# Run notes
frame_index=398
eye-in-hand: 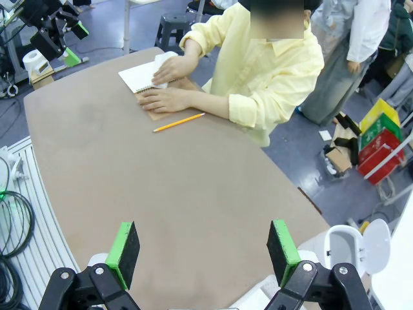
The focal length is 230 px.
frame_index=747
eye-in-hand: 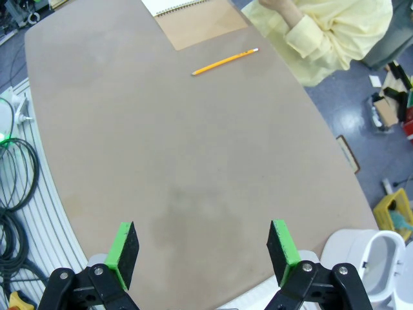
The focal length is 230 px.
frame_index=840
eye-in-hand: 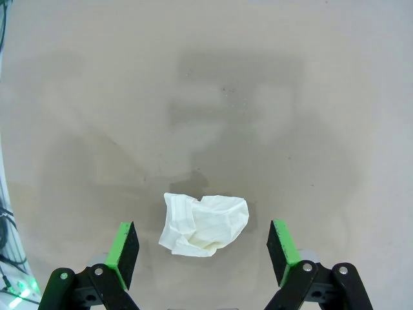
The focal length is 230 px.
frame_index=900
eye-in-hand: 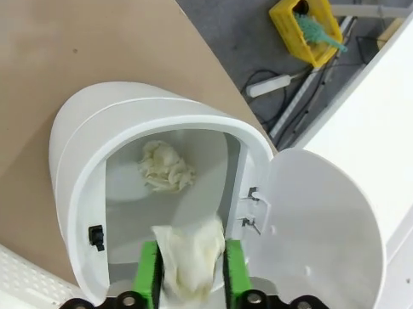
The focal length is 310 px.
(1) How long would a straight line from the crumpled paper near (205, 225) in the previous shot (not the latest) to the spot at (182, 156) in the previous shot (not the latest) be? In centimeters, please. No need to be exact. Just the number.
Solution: 5
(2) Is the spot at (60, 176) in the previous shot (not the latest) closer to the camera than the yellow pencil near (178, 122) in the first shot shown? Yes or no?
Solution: yes
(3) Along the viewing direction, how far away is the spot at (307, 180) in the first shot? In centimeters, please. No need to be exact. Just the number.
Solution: 183
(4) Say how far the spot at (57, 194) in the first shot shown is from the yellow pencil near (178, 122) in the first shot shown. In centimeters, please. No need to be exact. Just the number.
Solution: 40
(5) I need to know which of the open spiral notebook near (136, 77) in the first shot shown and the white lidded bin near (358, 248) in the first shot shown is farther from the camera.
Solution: open spiral notebook
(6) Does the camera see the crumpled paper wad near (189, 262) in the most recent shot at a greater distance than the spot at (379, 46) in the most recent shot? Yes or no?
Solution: no
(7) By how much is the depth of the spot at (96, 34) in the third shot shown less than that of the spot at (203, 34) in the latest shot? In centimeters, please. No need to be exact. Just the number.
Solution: 108
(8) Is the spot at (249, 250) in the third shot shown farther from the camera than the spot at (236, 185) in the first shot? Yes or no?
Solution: no
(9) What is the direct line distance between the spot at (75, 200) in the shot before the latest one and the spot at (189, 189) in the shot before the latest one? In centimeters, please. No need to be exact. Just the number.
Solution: 10
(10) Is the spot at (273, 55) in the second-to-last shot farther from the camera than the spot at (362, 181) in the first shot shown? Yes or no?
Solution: no
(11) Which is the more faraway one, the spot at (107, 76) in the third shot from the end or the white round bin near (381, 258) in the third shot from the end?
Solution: spot at (107, 76) in the third shot from the end
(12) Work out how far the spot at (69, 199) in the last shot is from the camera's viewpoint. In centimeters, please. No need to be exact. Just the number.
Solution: 14
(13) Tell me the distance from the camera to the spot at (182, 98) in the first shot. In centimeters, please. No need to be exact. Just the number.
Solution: 71
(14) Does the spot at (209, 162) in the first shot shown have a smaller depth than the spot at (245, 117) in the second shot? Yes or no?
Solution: no
